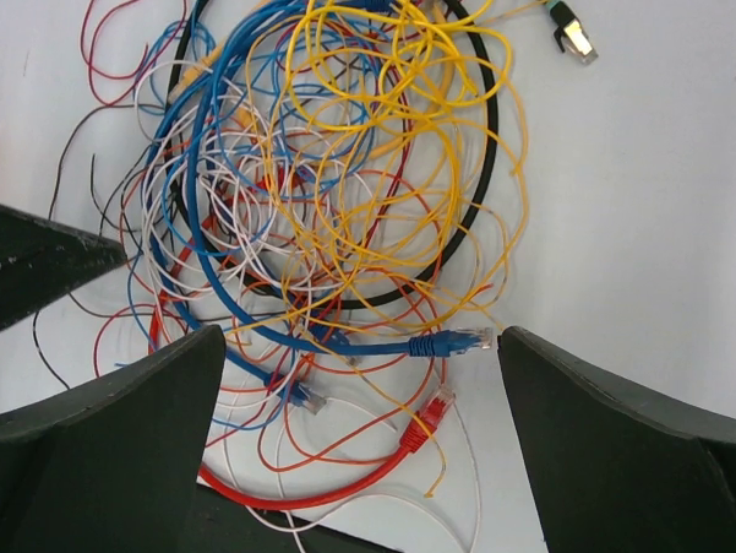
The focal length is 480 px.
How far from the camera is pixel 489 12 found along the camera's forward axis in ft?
0.982

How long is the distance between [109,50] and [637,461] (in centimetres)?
48.6

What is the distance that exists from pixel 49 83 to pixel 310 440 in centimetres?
40.2

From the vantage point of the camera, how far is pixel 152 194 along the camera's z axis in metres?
0.374

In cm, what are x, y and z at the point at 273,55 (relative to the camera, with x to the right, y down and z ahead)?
(-6.8, -16.0, 34.7)

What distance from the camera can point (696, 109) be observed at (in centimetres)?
25.4

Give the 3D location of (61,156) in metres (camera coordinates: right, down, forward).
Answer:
(-0.267, -0.105, 0.414)

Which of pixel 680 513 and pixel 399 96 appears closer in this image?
pixel 680 513

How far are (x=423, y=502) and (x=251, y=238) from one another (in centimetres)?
20.0

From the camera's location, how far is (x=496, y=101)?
28.9 centimetres

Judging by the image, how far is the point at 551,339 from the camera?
10.32 inches

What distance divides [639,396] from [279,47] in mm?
338

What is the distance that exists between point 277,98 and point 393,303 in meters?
0.169

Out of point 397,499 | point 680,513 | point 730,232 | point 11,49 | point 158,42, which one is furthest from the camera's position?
point 11,49

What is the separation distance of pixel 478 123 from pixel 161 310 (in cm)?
25.6

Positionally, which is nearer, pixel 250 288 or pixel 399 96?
pixel 399 96

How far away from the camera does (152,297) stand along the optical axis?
1.177ft

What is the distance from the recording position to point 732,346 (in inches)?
9.20

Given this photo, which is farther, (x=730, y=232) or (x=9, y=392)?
(x=9, y=392)

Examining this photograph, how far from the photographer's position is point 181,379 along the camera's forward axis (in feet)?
0.382

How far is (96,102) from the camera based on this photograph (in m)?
0.410

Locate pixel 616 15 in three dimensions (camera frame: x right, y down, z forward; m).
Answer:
(0.142, -0.149, 0.275)

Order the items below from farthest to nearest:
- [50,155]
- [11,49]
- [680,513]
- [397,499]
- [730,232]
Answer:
1. [11,49]
2. [50,155]
3. [397,499]
4. [730,232]
5. [680,513]
